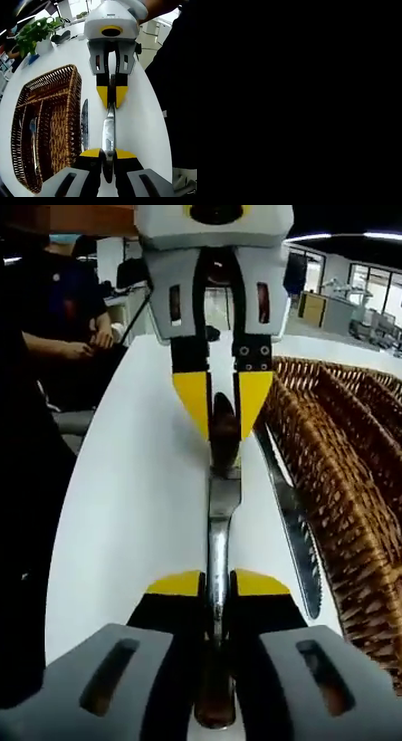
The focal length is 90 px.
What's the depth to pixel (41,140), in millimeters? 145
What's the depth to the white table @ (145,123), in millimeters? 160
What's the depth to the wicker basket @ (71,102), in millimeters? 164
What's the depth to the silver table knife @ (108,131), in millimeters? 130
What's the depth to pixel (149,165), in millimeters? 112
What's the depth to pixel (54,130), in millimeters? 182
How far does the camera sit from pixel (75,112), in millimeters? 178
